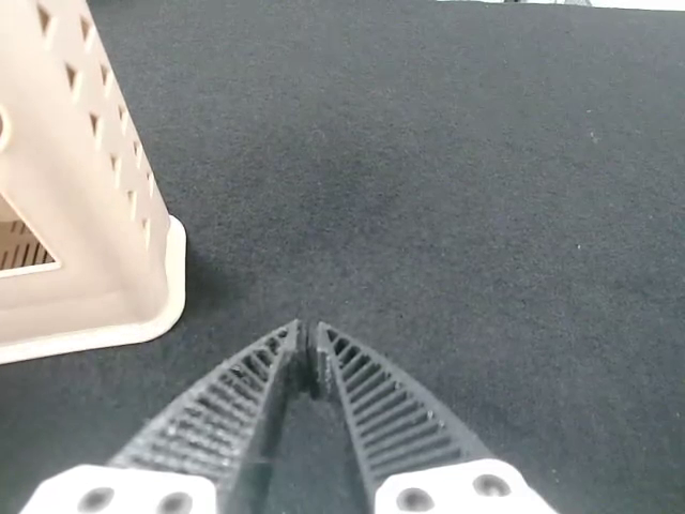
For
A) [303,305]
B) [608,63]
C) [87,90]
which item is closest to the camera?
[87,90]

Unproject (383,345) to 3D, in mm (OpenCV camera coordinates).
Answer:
(20, 39, 202)

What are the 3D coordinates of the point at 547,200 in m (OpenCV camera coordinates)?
(0.108, -0.026, 0.250)

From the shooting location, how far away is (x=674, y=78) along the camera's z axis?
311 millimetres

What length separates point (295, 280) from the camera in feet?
0.73

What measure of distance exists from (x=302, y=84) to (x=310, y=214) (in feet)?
0.37

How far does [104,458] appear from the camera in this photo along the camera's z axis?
0.18 metres

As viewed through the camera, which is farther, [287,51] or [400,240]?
[287,51]

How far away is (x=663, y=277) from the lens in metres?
0.22

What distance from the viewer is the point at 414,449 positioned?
88mm

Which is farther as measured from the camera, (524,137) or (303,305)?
(524,137)

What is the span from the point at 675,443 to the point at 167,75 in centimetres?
33.3

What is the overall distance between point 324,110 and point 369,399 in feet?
0.75

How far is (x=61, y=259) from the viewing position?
0.508 feet

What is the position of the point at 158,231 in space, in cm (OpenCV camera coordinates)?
(-7.4, -0.8, 20.2)

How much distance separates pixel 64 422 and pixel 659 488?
0.718 ft

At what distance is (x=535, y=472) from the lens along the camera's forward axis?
0.567 ft

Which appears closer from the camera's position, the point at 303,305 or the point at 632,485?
the point at 632,485

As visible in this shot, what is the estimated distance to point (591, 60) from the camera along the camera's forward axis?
32.2 centimetres

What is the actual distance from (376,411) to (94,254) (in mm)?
108

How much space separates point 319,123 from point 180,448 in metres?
0.23

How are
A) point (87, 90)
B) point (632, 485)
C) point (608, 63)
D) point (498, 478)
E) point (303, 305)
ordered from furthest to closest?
point (608, 63) → point (303, 305) → point (632, 485) → point (87, 90) → point (498, 478)

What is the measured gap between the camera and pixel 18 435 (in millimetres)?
184
